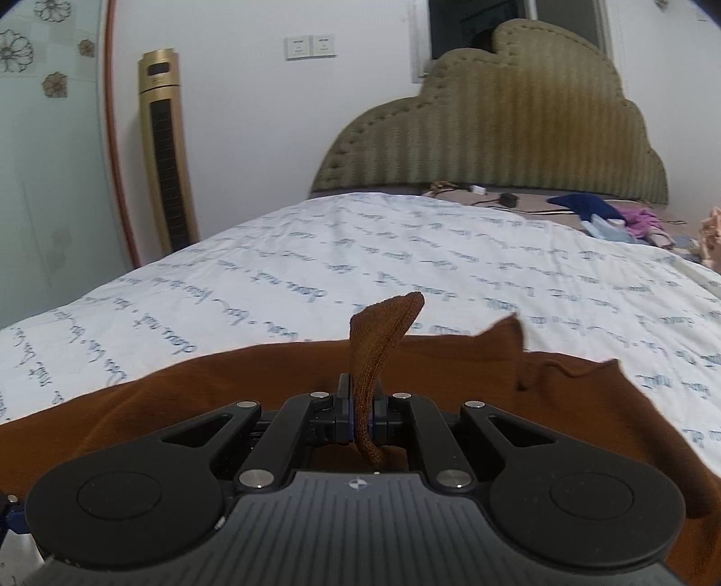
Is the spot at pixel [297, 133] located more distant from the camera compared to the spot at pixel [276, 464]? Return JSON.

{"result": true}

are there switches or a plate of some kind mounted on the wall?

yes, white ones

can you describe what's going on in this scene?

a black gripper is holding up a pinch of brown cloth that's spread over a white sheet with rows of dark writing-like print. behind it there's a scalloped, padded headboard against a white wall, with a few small items and bits of fabric near it. a tall gold and black unit stands on the left by a frosted panel with flower designs.

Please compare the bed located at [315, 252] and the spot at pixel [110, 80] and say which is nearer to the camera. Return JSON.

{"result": "bed located at [315, 252]"}

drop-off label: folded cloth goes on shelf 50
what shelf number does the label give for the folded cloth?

shelf 50

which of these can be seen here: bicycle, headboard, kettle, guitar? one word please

headboard

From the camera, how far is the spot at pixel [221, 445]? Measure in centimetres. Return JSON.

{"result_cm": 6.5}

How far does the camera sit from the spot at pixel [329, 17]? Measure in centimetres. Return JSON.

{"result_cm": 85.7}

